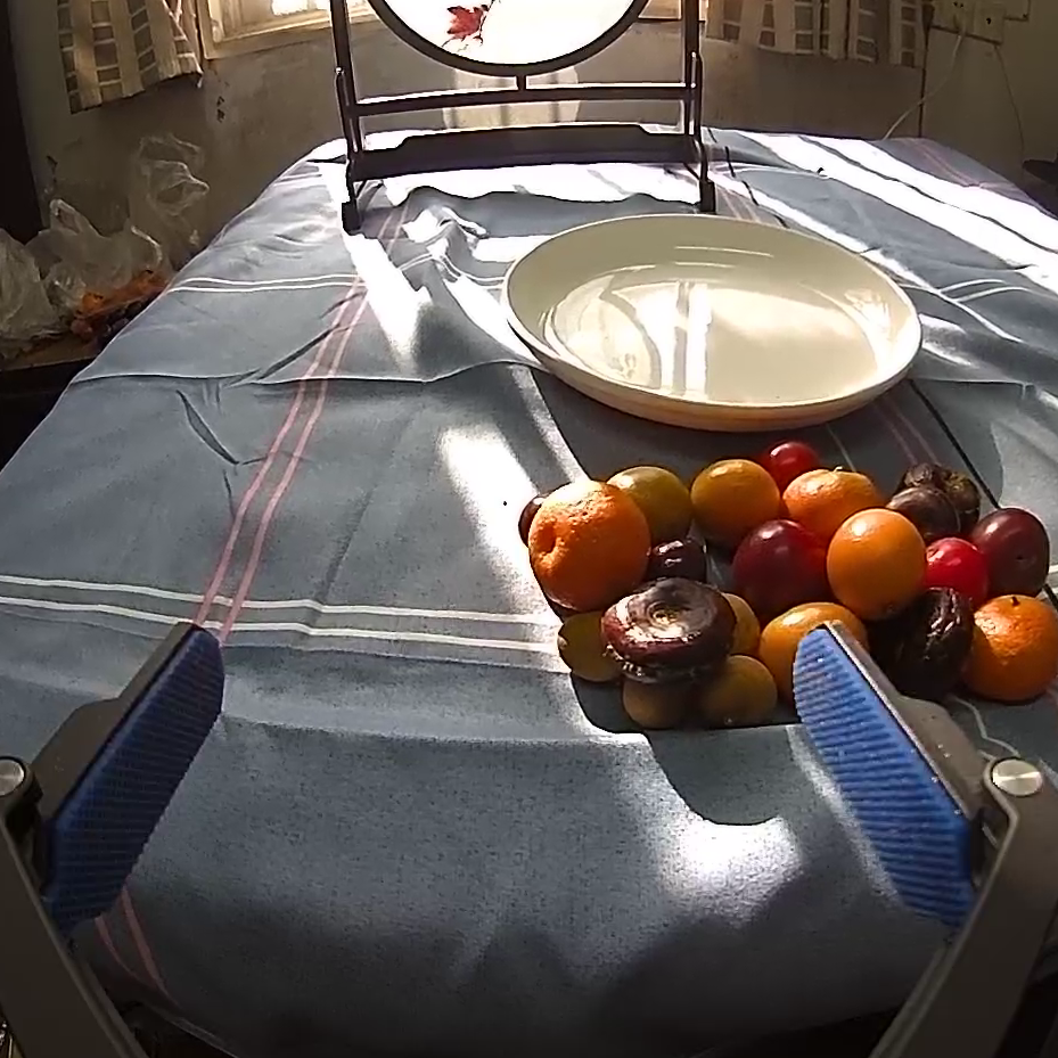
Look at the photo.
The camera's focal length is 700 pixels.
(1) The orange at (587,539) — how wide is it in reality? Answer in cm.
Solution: Approximately 4.2cm.
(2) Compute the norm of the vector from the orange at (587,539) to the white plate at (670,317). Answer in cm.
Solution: About 23.7cm apart.
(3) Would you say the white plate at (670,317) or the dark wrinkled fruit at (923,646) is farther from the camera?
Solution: The white plate, by depth.
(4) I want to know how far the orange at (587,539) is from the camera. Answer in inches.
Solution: The orange at (587,539) sits about 9.0in away.
